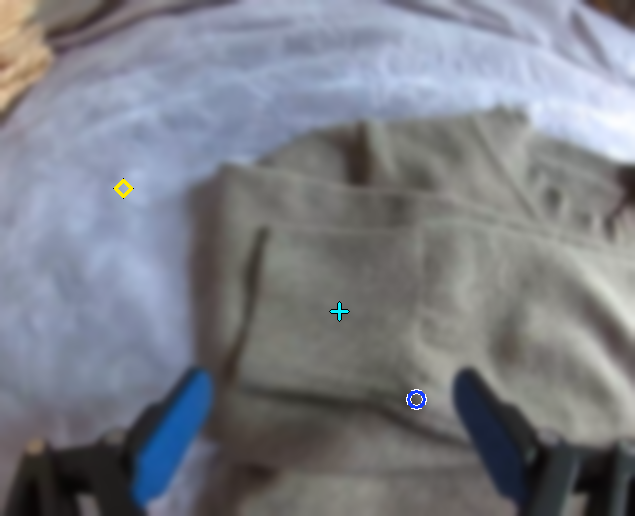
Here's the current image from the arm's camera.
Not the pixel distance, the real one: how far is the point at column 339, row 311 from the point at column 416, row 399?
51 mm

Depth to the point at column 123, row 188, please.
186 mm

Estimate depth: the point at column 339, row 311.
134 mm

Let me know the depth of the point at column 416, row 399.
120 mm

